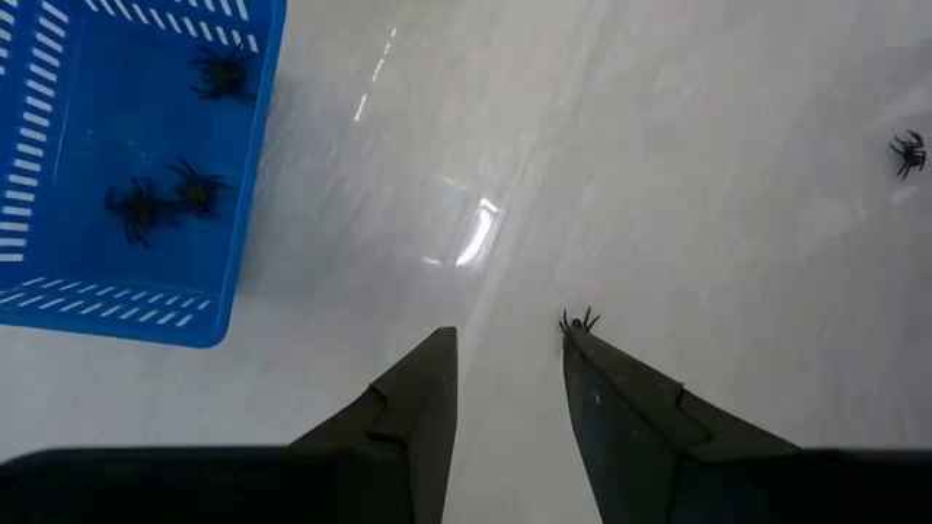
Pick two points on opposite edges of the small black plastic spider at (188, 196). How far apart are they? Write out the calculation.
True size ~ 2.1 cm
Edge pixels: (182, 213), (198, 173)
Size in pixels = sqrt((198 - 182)**2 + (213 - 173)**2) = 43 px
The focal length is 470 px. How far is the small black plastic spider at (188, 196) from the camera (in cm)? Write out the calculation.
Distance = focal length * true size / size in pixels = 470 * 2.1 / 43 = 23.0 cm
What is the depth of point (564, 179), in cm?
28.4
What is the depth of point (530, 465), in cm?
28.5
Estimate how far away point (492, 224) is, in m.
0.275
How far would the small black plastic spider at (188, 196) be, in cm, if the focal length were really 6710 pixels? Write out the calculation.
Distance = focal length * true size / size in pixels = 6710 * 2.1 / 43 = 327.7 cm
